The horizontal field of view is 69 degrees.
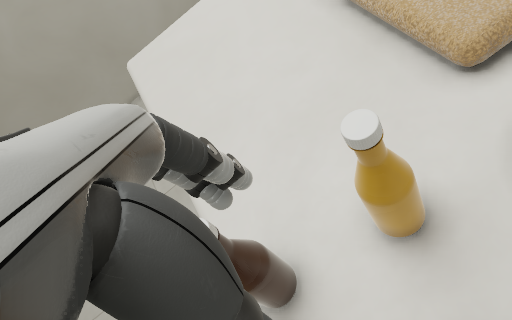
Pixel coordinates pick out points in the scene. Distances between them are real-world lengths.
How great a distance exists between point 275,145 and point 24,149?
559 millimetres

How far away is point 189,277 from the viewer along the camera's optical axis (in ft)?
0.281

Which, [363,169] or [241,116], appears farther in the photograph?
[241,116]

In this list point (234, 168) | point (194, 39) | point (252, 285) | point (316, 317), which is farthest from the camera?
point (194, 39)

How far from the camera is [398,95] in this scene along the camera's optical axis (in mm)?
565

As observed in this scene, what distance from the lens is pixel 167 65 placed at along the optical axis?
3.034ft

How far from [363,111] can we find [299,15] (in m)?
0.519

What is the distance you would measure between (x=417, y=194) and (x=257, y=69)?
0.446m

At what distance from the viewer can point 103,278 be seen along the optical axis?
78 millimetres

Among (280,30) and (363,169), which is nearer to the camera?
(363,169)

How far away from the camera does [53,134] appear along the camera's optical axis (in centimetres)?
8.8

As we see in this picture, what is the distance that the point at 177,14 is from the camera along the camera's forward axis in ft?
7.007

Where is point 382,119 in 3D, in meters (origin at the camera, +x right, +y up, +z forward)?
(0.187, 0.060, 0.557)

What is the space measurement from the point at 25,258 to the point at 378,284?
1.457ft

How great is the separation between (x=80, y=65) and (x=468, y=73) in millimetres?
2029

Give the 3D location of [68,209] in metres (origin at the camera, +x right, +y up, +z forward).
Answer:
(-0.035, -0.009, 0.070)

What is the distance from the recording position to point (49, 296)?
0.203 feet

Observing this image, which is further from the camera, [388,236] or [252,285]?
[388,236]

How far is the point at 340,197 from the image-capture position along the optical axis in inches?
20.60

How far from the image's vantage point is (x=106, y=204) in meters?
0.081

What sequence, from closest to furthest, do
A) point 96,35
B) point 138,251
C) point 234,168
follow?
point 138,251
point 234,168
point 96,35

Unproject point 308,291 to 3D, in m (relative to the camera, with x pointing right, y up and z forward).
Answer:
(0.067, -0.167, 0.476)

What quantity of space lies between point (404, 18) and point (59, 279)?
2.053ft
